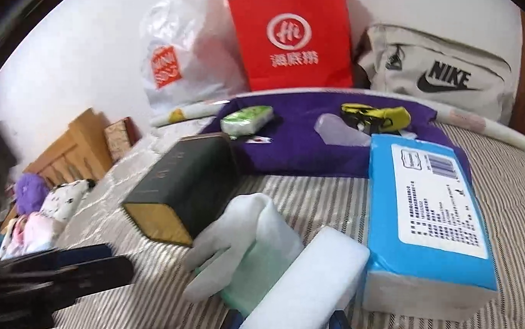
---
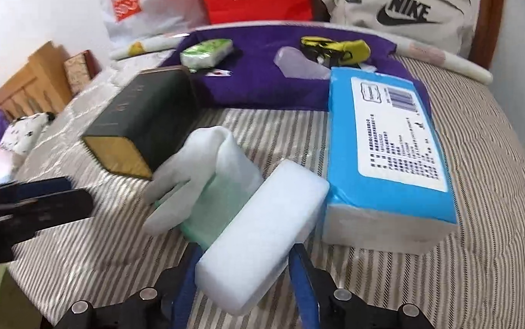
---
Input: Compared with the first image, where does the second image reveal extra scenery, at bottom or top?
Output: Bottom
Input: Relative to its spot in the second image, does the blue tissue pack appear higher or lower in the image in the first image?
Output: Lower
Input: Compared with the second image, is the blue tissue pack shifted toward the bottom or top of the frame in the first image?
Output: Bottom
